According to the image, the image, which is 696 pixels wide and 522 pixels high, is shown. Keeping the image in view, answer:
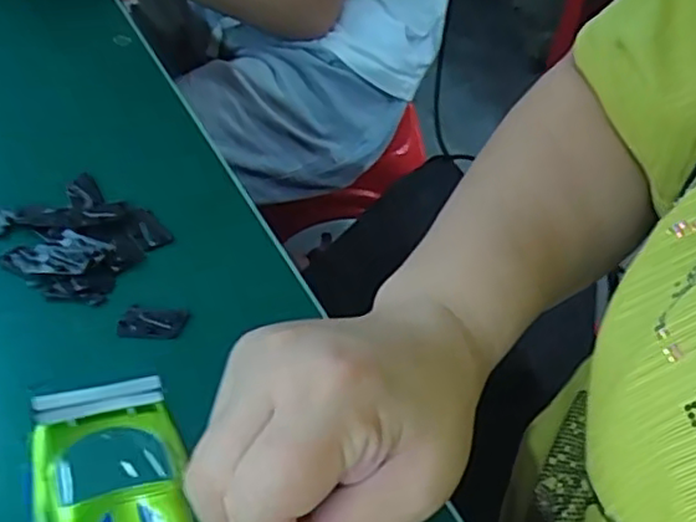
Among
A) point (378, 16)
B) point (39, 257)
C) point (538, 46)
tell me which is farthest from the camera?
point (538, 46)

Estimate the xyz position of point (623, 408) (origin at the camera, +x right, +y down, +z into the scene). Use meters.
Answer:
(0.086, 0.046, 0.214)

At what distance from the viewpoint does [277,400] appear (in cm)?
21.7

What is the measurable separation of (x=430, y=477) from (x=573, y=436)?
16.1 centimetres

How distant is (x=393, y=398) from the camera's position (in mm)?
219

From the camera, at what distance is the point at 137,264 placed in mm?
392

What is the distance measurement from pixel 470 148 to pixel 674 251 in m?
1.396

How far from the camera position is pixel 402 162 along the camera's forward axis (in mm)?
900

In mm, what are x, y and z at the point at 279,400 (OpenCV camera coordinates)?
(-21, 43, 217)

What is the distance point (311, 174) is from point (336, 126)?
0.192ft

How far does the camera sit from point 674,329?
204 mm

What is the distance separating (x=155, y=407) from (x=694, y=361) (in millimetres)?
178

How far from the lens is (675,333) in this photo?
204 millimetres

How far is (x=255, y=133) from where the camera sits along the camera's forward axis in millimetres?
725

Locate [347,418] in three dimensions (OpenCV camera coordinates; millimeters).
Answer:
(0, 47, 211)

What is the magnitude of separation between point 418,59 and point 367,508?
0.613 meters

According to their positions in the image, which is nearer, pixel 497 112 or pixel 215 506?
pixel 215 506

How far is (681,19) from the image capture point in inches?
9.75

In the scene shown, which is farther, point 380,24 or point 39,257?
point 380,24

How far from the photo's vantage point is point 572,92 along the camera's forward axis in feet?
1.141

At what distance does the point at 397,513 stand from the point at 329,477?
0.038m

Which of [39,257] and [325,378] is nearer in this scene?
[325,378]

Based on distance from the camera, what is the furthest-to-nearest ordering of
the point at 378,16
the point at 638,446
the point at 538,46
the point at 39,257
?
the point at 538,46 → the point at 378,16 → the point at 39,257 → the point at 638,446
